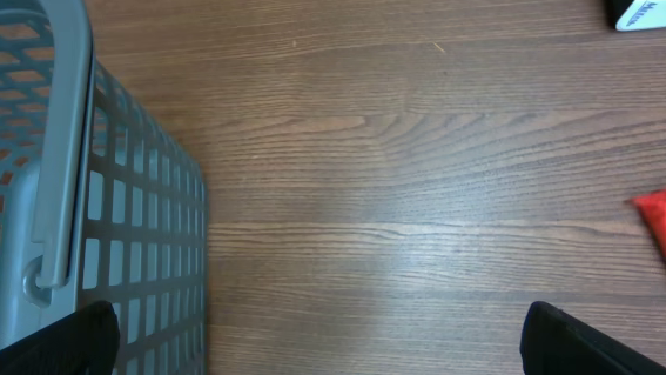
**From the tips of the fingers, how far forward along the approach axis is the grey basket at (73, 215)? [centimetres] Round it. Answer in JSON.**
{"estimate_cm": 7}

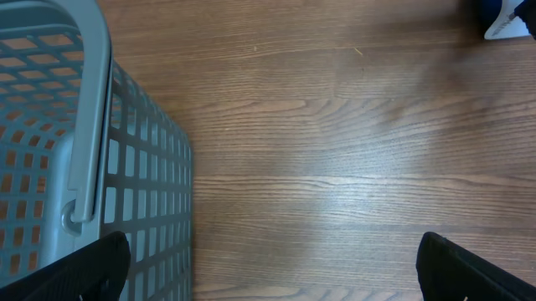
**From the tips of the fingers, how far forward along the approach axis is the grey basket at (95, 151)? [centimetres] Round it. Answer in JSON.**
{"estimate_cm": 7}

